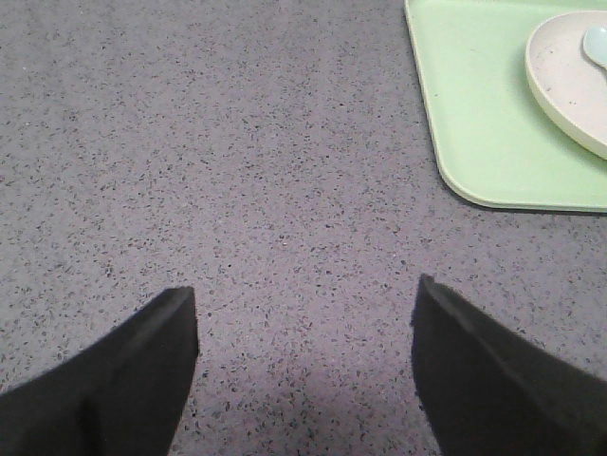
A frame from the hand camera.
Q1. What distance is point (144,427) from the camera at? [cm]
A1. 8.5 cm

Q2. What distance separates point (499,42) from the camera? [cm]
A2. 43.4 cm

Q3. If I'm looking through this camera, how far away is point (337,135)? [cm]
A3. 35.1 cm

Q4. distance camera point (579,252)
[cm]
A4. 30.8 cm

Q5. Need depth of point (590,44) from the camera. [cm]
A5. 42.0 cm

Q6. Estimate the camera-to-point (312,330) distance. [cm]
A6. 26.1 cm

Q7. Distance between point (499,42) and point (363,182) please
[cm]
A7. 22.2 cm

